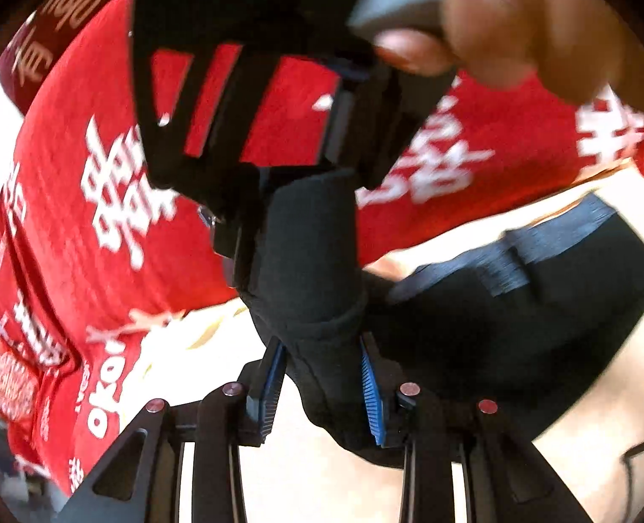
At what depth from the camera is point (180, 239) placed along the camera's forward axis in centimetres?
27.2

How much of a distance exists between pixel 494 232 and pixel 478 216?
0.101 ft

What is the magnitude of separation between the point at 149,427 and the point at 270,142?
0.787ft

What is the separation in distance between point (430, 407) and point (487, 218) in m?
0.293

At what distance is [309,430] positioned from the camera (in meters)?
0.216

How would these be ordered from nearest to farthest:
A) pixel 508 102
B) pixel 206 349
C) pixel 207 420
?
1. pixel 207 420
2. pixel 508 102
3. pixel 206 349

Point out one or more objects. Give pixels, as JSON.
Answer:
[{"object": "red blanket", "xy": [89, 187]}, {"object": "black pants", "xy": [469, 330]}, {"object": "cream cloth", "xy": [321, 483]}]

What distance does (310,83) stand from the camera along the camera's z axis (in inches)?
7.84

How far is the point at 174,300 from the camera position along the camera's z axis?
1.074ft

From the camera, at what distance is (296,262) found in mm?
82

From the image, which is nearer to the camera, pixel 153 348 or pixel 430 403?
pixel 430 403

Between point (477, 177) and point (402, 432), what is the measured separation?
0.926ft

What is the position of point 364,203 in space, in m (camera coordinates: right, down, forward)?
(0.045, -0.061, 0.270)

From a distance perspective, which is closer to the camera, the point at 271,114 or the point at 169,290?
the point at 271,114

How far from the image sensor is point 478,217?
280mm

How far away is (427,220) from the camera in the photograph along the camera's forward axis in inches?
11.15

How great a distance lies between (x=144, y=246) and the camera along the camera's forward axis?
0.271 m

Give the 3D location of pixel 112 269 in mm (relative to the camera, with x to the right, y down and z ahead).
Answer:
(-302, 9, 286)
